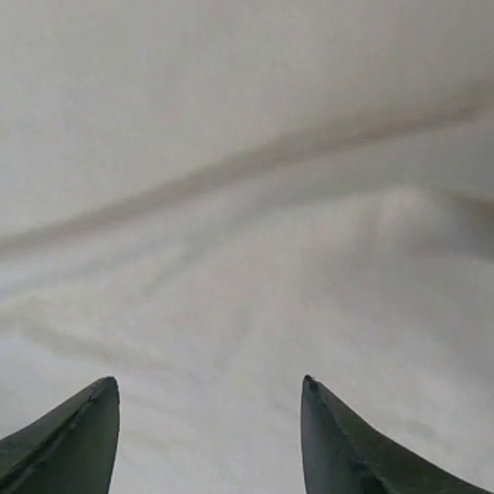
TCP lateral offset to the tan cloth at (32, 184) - 7.6 centimetres to the left
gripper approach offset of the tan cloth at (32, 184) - 11.1 centimetres
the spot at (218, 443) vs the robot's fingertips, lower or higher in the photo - lower
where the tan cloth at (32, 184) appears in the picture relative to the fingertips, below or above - above
